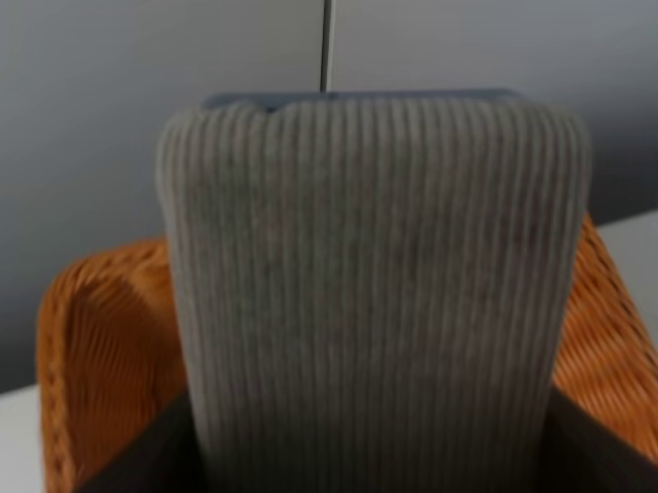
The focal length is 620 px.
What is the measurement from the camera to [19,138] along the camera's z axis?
415mm

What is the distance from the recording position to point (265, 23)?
42.7 cm

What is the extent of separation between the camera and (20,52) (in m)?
0.38

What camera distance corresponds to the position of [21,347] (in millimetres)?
536

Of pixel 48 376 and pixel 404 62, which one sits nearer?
pixel 48 376

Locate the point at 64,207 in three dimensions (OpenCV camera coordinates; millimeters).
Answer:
(-191, -25, 457)

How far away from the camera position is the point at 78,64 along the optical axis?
1.311ft

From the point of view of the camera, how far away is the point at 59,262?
487 mm

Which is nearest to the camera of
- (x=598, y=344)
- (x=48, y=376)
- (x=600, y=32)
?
(x=48, y=376)

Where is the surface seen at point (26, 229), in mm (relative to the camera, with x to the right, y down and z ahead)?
(-218, -10, 457)

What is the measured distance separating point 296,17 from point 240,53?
0.05m

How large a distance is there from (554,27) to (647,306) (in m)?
0.24

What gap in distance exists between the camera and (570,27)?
520mm

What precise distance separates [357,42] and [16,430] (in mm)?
342

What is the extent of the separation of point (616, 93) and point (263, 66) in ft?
1.16

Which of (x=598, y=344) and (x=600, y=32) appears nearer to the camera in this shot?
(x=598, y=344)

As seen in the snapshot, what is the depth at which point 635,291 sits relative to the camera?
44.1 cm

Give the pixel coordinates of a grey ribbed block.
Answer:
(370,289)
